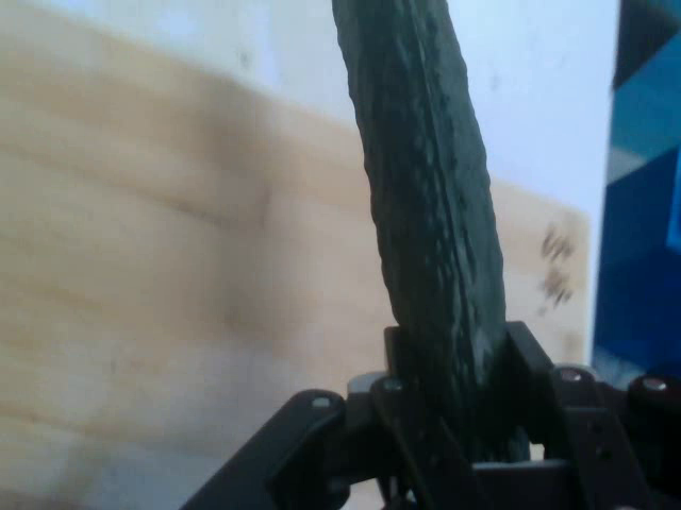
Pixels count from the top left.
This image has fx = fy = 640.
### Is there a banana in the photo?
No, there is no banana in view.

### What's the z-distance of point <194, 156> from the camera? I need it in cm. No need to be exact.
About 28 cm

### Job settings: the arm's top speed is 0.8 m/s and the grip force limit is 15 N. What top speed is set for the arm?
The arm's top speed is set to 0.8 m/s.

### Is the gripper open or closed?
Partly open, around an object.

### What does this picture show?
A black robotic gripper has a long, dark green, ridged object like a cucumber between its fingers, above a pale wooden surface.

